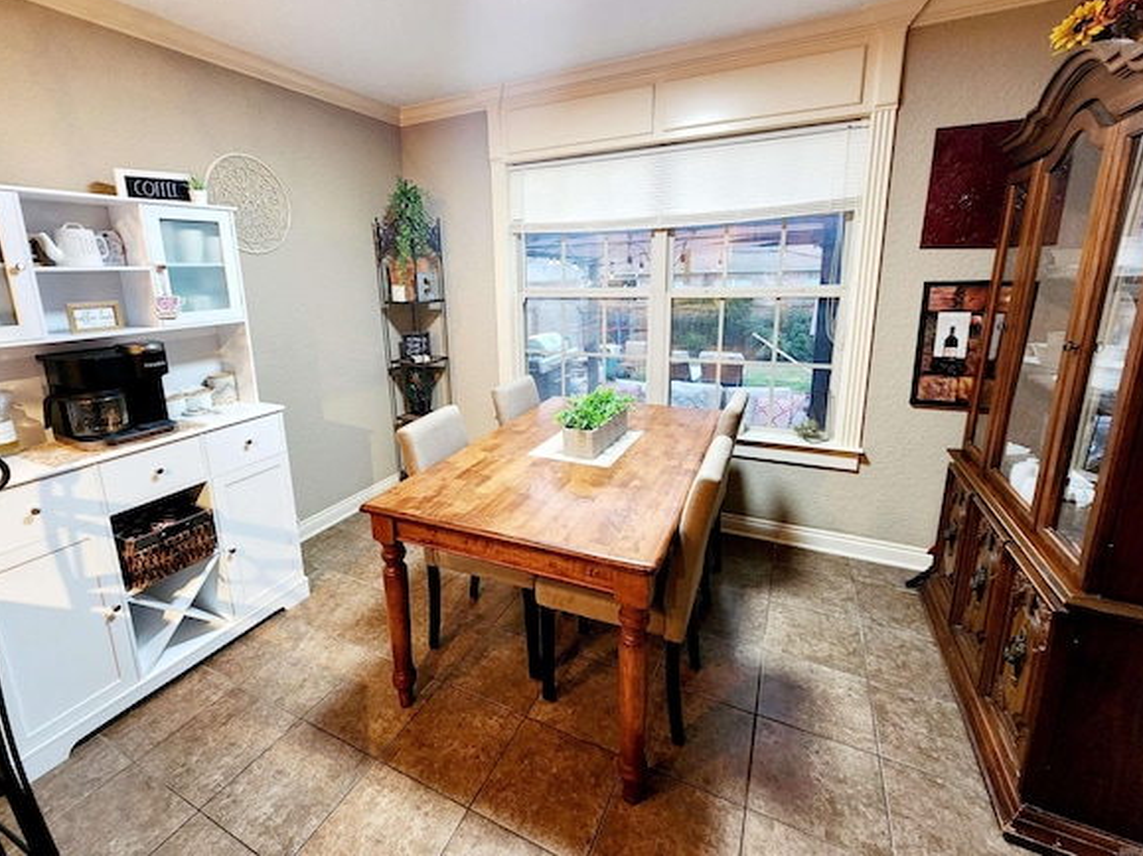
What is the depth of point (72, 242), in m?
1.803
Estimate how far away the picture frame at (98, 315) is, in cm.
188.6
